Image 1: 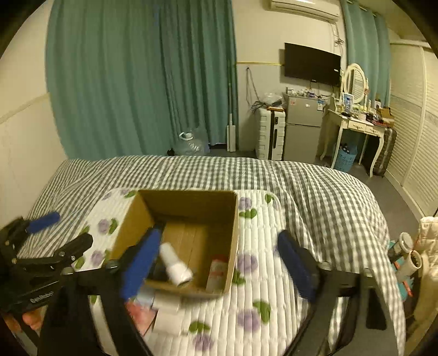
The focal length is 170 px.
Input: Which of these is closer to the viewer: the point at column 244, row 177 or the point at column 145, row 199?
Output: the point at column 145, row 199
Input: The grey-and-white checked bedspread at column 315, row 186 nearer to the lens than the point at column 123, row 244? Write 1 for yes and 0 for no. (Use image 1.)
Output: 0
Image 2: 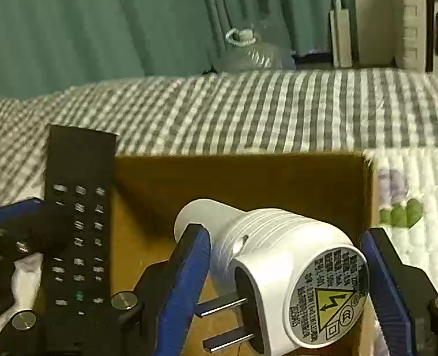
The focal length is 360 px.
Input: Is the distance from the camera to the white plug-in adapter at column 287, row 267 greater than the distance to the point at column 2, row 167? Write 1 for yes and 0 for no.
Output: 0
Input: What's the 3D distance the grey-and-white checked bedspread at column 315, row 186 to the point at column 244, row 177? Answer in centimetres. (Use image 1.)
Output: 21.3 cm
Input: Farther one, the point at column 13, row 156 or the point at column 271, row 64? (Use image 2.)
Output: the point at column 271, row 64
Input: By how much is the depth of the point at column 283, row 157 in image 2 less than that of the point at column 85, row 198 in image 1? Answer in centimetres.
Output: 23.4 cm
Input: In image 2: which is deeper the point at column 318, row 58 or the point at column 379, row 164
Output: the point at column 318, row 58
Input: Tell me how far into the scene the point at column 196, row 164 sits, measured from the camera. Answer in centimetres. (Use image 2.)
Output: 26.2 cm
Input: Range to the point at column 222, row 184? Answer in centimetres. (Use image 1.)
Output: 49.9 cm
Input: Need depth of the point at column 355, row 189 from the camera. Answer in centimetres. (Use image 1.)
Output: 35.9 cm
